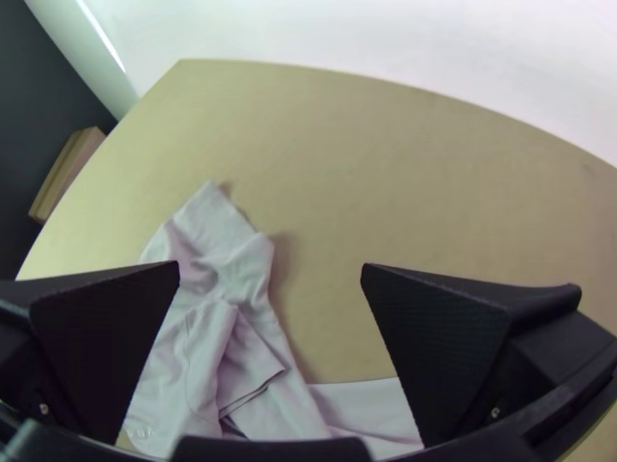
Question: Tell me the distance from the viewpoint to the surface at (254,237).
Answer: 13.9 in

Question: Camera distance of the surface at (508,204)?
Answer: 12.1 in

Question: How much is the distance from the surface at (436,122) to the surface at (94,199)?
Answer: 23.7 in

Question: Which is further off, the surface at (94,199) or the surface at (198,341)?
Answer: the surface at (94,199)

Question: Range to the surface at (492,269)?
Answer: 11.1 in

